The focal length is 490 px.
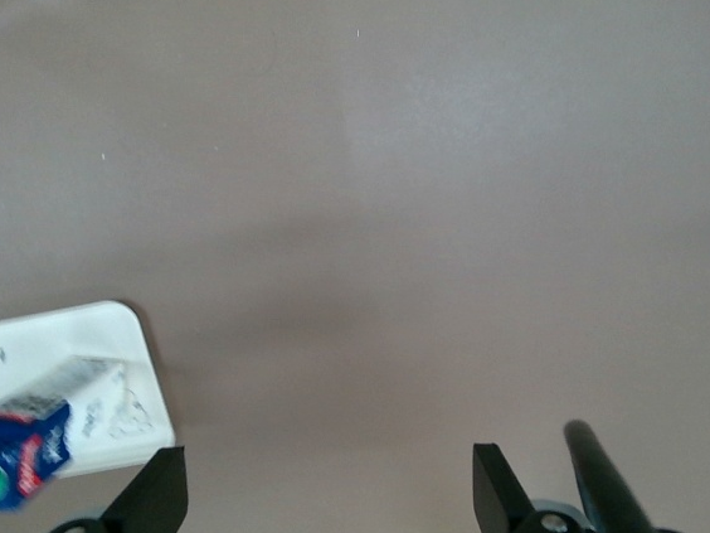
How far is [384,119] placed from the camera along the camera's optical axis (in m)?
0.56

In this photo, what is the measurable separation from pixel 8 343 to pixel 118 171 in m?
0.27

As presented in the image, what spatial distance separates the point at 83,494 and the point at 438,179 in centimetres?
63.9

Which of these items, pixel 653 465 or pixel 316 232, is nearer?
pixel 316 232

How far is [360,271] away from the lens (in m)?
0.59

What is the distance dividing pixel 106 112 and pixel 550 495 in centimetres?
73.9

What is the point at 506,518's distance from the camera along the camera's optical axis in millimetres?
113

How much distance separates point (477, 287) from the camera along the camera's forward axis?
0.59 metres

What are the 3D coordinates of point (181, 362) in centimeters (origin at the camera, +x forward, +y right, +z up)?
(62.4, -22.2, -12.3)

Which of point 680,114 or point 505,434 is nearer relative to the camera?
point 680,114

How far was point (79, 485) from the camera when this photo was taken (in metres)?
0.67

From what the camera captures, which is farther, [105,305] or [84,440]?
[105,305]

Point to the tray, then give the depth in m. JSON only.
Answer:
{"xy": [120, 335], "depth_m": 0.614}

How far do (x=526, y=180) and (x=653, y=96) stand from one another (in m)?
0.16

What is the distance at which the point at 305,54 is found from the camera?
545 mm

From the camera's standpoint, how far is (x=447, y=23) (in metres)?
0.53

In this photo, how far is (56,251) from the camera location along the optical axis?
1.977 feet

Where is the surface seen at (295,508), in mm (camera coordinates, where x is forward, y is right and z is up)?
(662, -82, -333)
